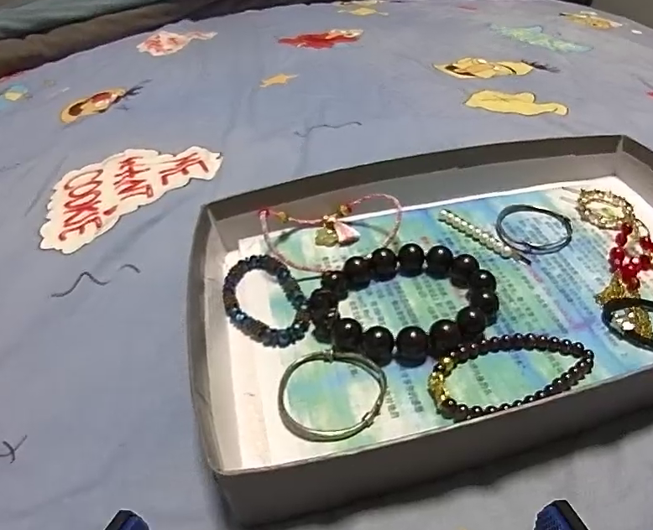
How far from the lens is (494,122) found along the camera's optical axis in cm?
42.8

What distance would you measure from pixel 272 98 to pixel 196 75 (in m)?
0.19

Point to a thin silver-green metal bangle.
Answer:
(332, 399)

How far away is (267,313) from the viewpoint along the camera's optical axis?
0.26 m

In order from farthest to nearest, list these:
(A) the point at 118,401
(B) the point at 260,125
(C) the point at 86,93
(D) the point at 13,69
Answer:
(D) the point at 13,69 > (C) the point at 86,93 > (B) the point at 260,125 > (A) the point at 118,401

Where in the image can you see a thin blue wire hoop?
(534, 227)

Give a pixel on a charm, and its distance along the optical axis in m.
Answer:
(328, 223), 0.311 m

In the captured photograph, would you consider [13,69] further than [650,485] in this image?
Yes

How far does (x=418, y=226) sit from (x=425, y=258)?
0.134 ft

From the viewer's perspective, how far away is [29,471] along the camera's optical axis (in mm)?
188

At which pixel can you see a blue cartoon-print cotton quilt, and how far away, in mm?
[26,324], 272 mm

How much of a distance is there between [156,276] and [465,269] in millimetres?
173

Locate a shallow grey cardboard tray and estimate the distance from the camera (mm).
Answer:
(513, 445), 166 mm

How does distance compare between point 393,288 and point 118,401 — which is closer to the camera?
point 118,401

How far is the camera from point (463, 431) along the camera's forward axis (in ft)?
0.50

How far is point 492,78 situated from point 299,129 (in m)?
0.24

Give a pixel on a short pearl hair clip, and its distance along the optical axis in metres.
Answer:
[471, 231], 0.291 metres

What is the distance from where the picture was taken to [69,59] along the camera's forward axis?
2.928 ft

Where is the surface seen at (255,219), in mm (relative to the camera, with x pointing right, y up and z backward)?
(-42, 28, -307)

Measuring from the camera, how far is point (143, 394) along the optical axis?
0.22 metres

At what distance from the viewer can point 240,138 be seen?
444 mm

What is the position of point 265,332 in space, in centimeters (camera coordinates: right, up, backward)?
(-2.9, -3.1, -24.1)

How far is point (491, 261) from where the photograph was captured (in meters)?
0.27
